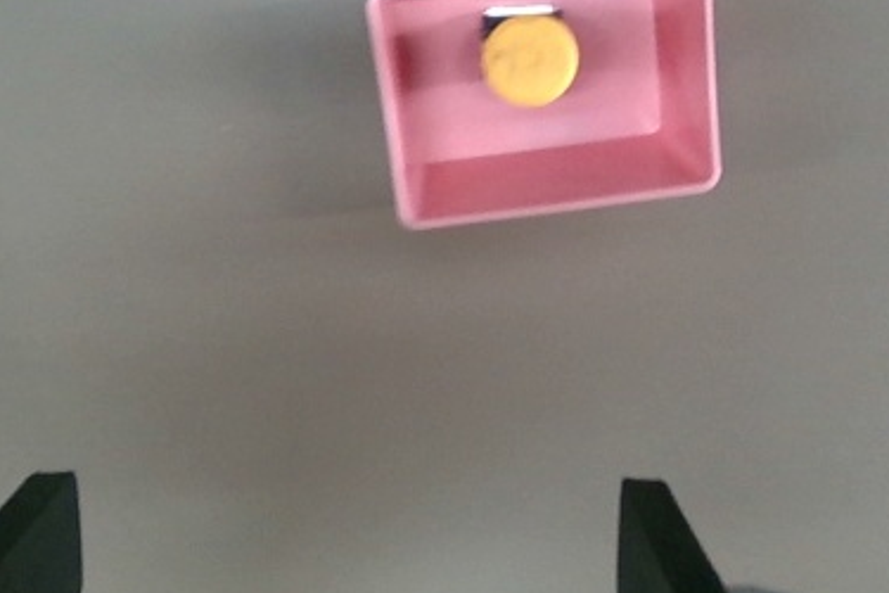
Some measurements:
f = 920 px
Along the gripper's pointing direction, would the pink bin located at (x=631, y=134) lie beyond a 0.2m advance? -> yes
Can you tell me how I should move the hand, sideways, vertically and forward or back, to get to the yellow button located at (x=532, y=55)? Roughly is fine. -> I'd say 0.06m right, 0.08m up and 0.23m forward.
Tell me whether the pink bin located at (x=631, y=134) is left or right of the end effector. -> Right, I think.
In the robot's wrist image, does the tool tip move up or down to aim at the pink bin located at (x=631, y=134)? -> Should be up.
